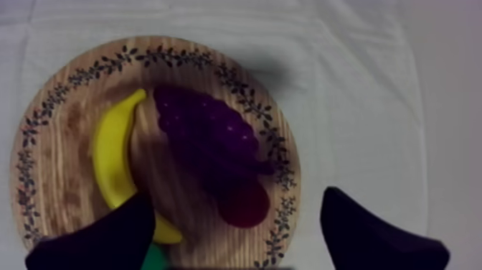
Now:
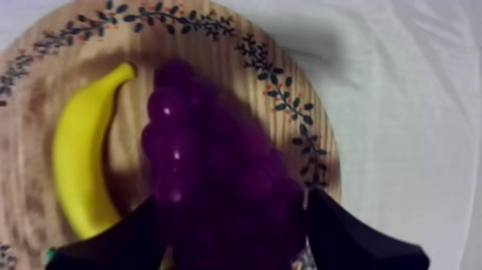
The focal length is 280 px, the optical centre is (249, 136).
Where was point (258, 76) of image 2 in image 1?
[231, 91]
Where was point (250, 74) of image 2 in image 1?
[225, 89]
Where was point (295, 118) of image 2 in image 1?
[259, 117]
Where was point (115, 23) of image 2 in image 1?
[130, 61]
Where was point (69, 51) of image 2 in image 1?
[97, 82]
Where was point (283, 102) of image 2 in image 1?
[250, 106]
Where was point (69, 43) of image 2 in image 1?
[97, 76]
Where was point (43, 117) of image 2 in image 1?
[78, 131]
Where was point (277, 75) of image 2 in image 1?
[244, 89]
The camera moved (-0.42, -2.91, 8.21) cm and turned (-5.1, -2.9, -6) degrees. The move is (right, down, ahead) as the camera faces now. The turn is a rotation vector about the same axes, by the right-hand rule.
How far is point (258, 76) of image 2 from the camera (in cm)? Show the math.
In image 1: (231, 91)
Lens distortion: small
With the camera's turn undone = (231, 91) rotated by (5.1, 2.9, 6) degrees = (251, 64)
Parallax in y = 64 - 76 = -12 px
Pixels from centre = 64 - 136 = -72 px
Depth = (focal length * move down - pixels from centre * move ahead) / parallax = (280 * (-2.91) - (-72) * 8.21) / (-12) = (-814.8 - (-591.12)) / (-12) = -223.68 / (-12) = 18.6 cm
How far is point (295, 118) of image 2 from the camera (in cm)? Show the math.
In image 1: (259, 117)
Lens distortion: small
With the camera's turn undone = (259, 117) rotated by (5.1, 2.9, 6) degrees = (277, 94)
Parallax in y = 94 - 118 = -24 px
Pixels from centre = 94 - 136 = -42 px
Depth = (focal length * move down - pixels from centre * move ahead) / parallax = (280 * (-2.91) - (-42) * 8.21) / (-24) = (-814.8 - (-344.82)) / (-24) = -469.98 / (-24) = 19.6 cm
